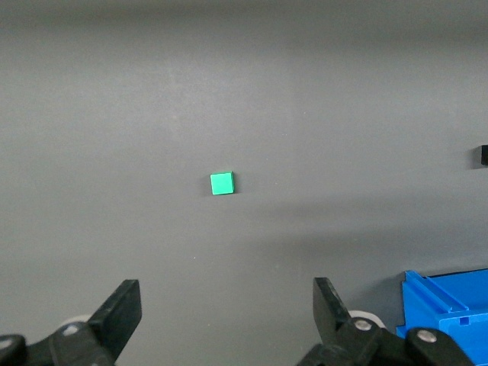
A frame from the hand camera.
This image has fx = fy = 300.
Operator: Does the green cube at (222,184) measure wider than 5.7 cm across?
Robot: no
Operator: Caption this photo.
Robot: A gripper's black fingers hover over a grey surface with a small green cube and a blue plastic object.
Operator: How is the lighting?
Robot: The lighting is soft and fairly dim, with faint shadows on the surface.
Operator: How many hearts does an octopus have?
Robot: An octopus has three hearts.
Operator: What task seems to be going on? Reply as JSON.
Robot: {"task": "possibly picking up the small green cube"}
